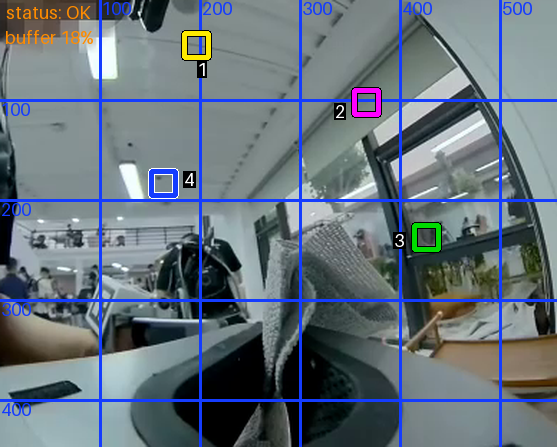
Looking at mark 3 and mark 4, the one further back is mark 4.
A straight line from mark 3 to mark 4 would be 354 cm long.
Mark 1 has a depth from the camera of 134 cm.
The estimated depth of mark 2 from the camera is 154 cm.
